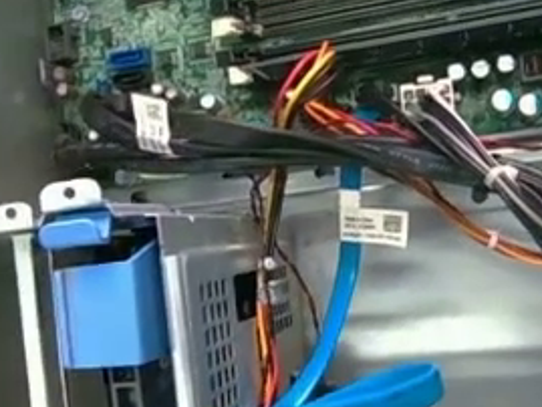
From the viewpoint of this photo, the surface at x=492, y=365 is 32.7 centimetres away.
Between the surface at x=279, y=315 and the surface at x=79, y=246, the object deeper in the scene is the surface at x=279, y=315.
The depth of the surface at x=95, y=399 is 20.5 centimetres.
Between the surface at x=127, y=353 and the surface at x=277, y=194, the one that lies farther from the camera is the surface at x=277, y=194.
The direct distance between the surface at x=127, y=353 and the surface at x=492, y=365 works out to 18.2 centimetres.
